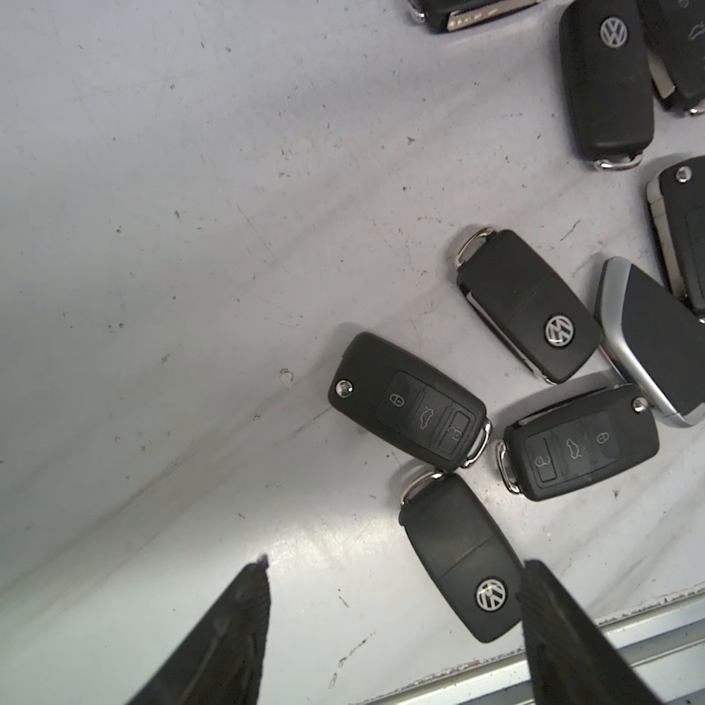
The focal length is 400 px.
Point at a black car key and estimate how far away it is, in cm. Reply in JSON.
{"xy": [389, 390], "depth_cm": 15.3}
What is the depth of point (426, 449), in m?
0.157
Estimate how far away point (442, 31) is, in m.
0.169
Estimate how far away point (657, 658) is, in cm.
18.4
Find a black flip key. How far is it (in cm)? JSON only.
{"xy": [691, 194], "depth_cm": 16.6}
